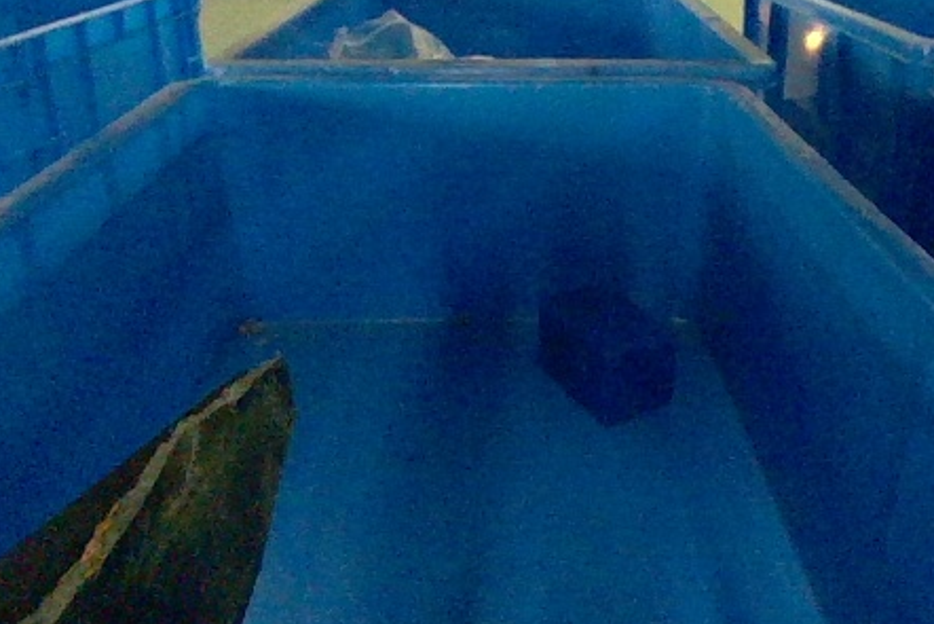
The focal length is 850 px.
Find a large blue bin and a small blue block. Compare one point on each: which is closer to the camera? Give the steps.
Large blue bin: at (508, 536), depth ~ 38.3 cm
Small blue block: at (607, 345), depth ~ 44.0 cm
Depths: 38.3 < 44.0
Closer: large blue bin
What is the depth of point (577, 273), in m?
0.53
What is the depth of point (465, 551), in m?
0.38
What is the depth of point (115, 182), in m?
0.37
